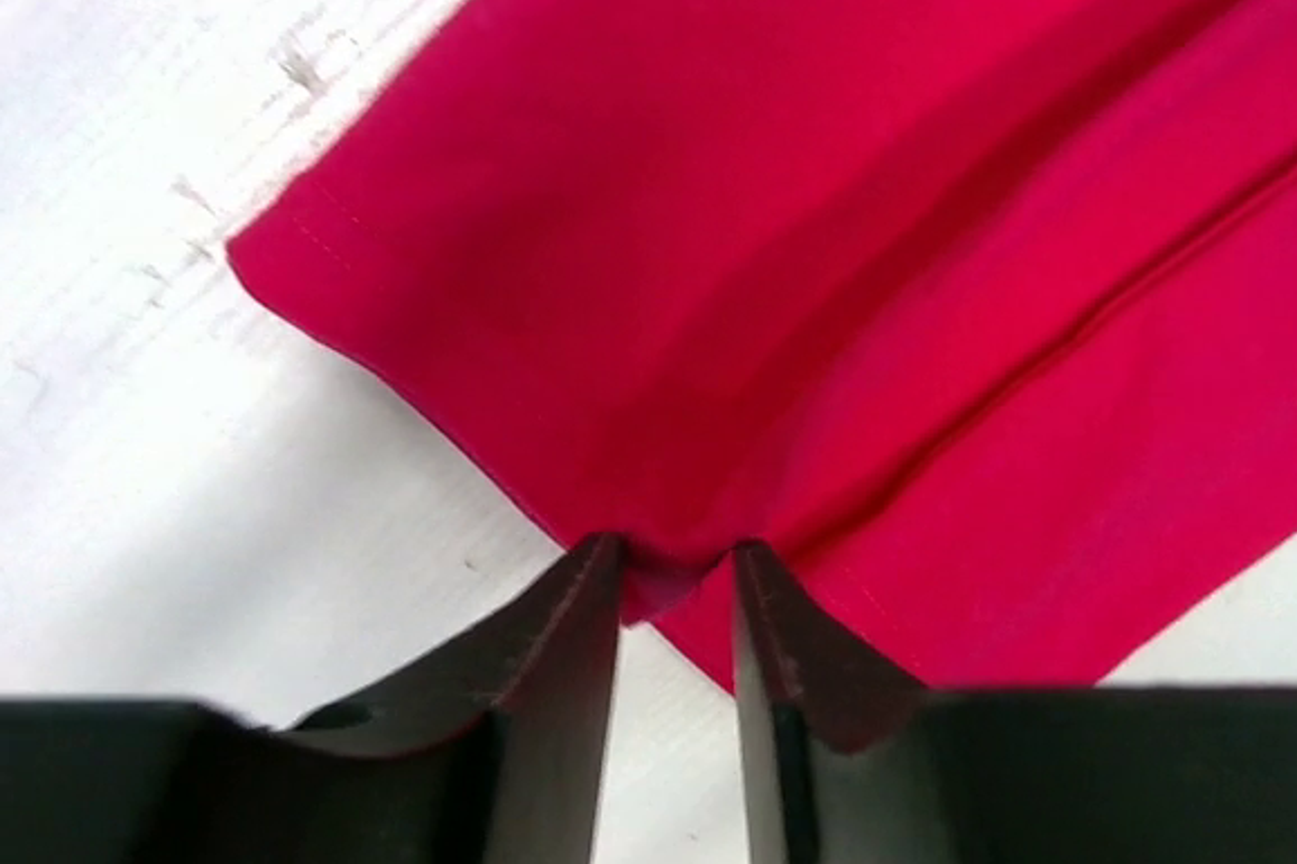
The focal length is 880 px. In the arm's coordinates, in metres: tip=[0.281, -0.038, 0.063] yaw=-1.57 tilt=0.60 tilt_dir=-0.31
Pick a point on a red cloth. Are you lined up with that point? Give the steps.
Red cloth: at (970, 252)
Where the gripper would land, going straight down: (646, 481)
Error right in the image: about 0.070 m
Error up in the image: about 0.046 m
Image right, in the arm's axes = (cos(yaw), sin(yaw)) = (cos(-1.57), sin(-1.57)) = (0.001, -1.000)
Image up, in the arm's axes = (-sin(yaw), cos(yaw)) = (1.000, 0.001)
Move = error right * image right + error up * image up = 0.070 * (0.001, -1.000) + 0.046 * (1.000, 0.001) = (0.046, -0.070) m
New position = tip + move = (0.281, -0.038) + (0.046, -0.070) = (0.327, -0.108) m
Length of the move = sqrt(0.046^2 + (-0.070)^2) = 0.084 m
Lined up (within 0.02 m)? 0.084 >= 0.02, so no
